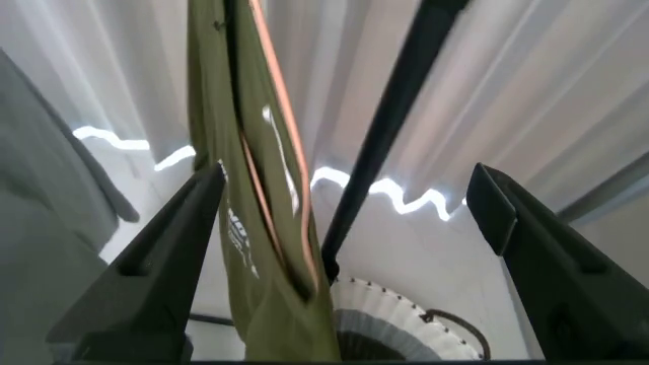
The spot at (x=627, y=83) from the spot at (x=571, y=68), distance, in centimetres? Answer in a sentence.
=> That's roughly 18 cm.
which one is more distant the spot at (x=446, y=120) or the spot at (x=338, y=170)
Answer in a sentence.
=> The spot at (x=338, y=170) is more distant.
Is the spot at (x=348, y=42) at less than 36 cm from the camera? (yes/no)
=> no
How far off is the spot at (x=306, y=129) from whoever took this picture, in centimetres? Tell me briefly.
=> Maybe 112 cm.
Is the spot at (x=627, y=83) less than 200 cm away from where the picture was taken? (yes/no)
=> yes
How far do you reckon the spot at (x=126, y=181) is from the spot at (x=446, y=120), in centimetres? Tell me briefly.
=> About 119 cm.
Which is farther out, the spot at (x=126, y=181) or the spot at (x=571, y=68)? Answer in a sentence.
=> My answer is the spot at (x=126, y=181).
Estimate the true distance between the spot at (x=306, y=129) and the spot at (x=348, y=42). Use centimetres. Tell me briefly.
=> Around 35 cm.
